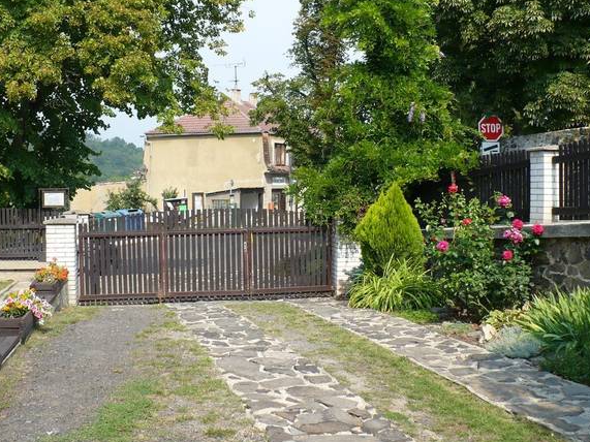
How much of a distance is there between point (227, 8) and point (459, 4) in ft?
25.1

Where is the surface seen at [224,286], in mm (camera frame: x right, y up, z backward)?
(-1449, -1353, -13822)

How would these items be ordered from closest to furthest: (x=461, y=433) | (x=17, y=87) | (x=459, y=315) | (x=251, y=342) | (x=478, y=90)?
(x=461, y=433) < (x=251, y=342) < (x=459, y=315) < (x=17, y=87) < (x=478, y=90)

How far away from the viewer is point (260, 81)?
75.4 ft

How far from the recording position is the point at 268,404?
5.79 m

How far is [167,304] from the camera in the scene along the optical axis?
13.4 metres

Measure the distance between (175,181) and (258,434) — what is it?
38.4m

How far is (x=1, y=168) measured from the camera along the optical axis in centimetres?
1805

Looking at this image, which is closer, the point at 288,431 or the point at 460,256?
the point at 288,431

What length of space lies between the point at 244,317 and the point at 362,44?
586 centimetres

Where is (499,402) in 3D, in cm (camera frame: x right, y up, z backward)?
(178, -158, -580)

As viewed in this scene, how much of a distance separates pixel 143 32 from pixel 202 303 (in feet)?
26.6

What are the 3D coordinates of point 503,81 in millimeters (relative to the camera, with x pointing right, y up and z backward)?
(6928, 4647, -22096)

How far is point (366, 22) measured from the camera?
13.0m

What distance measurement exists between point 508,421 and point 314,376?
2094 millimetres

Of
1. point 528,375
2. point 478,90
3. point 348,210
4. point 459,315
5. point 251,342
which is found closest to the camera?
point 528,375

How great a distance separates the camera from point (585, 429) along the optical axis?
5.04 metres

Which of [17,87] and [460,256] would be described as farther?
[17,87]

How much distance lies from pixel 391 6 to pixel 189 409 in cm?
972

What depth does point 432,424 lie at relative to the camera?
17.2 ft

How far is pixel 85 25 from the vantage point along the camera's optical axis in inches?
692

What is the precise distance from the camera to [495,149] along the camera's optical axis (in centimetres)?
1374
